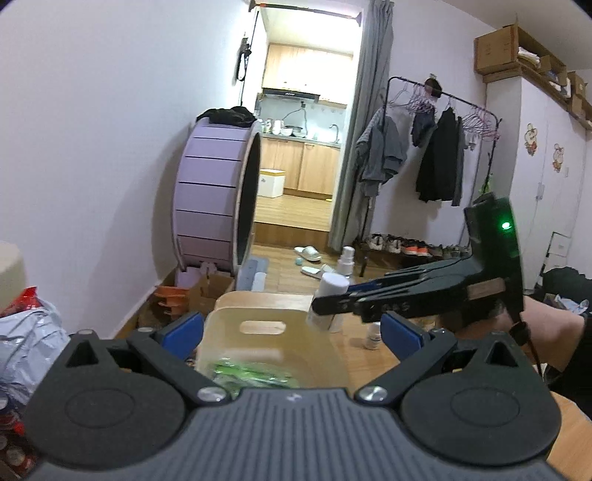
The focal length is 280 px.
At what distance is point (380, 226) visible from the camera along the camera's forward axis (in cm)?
218.9

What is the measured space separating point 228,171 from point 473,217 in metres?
1.00

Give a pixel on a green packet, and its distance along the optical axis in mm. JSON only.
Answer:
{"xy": [252, 377], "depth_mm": 274}

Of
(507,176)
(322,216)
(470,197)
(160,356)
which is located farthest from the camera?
(322,216)

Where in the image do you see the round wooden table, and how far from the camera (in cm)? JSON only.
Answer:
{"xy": [369, 366], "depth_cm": 35.5}

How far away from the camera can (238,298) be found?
1.597ft

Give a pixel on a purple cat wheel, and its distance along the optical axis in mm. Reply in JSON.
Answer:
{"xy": [215, 196], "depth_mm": 1058}

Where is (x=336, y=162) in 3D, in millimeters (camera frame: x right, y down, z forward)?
(572, -1143, 3518)

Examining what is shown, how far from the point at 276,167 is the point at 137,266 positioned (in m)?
2.87

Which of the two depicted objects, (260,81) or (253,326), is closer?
(253,326)

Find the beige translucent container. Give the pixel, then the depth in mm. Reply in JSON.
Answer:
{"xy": [274, 355], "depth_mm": 349}

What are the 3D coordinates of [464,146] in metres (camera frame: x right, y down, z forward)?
(1.227, -0.728, 1.594)

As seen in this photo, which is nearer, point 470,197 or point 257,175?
point 257,175

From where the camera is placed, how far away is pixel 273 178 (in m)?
3.28

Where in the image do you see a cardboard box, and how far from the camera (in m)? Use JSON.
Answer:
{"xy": [211, 289], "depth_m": 1.117}

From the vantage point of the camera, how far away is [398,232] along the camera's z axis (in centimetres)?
220.4

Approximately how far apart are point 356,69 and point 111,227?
2087 millimetres

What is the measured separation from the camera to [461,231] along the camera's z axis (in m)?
2.19

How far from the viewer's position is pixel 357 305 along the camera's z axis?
8.37 inches

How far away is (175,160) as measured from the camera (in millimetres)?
1268

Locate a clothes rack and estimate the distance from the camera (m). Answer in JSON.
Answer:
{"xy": [452, 96], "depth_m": 1.643}

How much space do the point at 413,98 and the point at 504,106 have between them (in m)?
0.89

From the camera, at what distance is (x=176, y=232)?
3.649 feet
